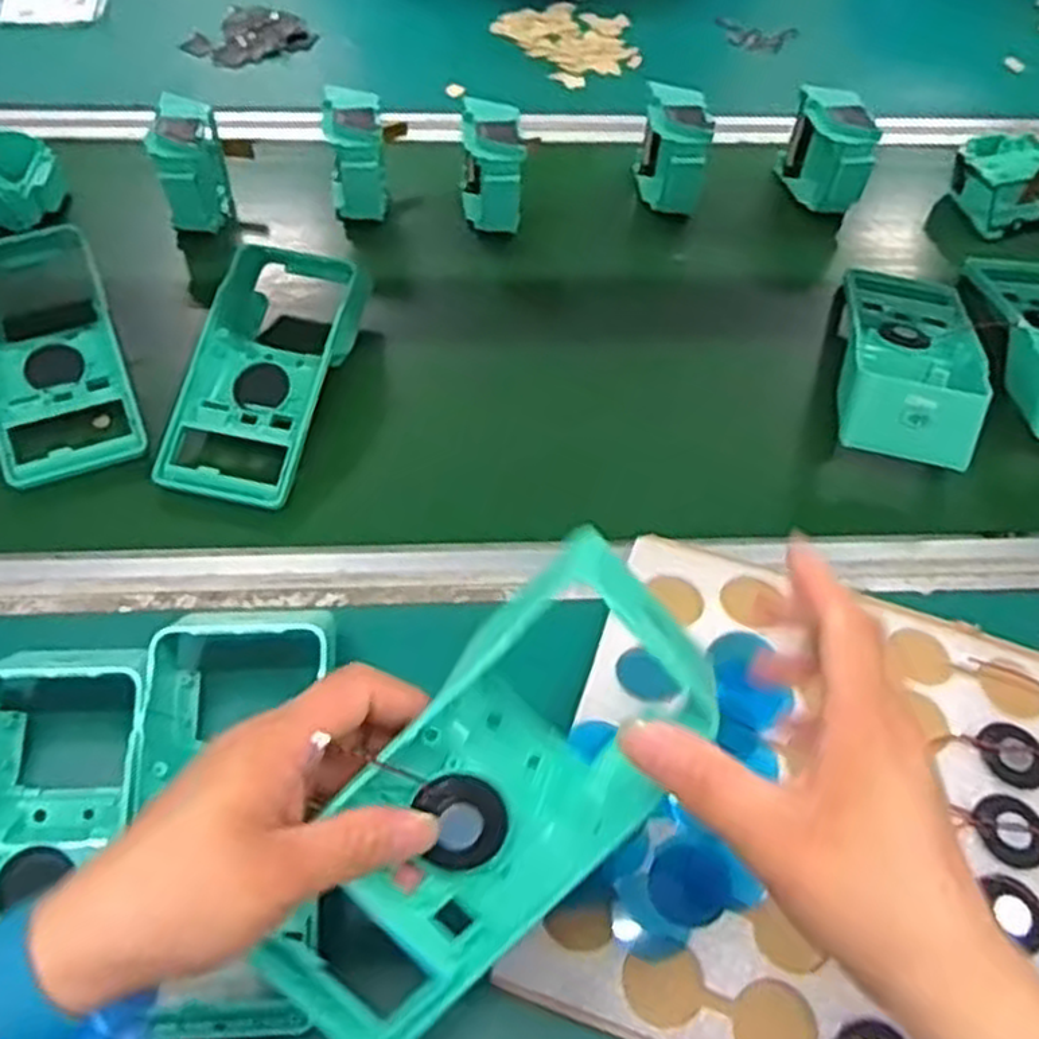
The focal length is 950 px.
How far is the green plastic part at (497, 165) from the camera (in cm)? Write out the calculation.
Opposite edges: (492, 101), (494, 234)
Physical size ≈ 9.8 cm
Apparent size = √((494 − 492)² + (234 − 101)²) = 133 px
Depth = focal length × physical size ÷ apparent size = 950 × 9.8 ÷ 133 = 70.0 cm
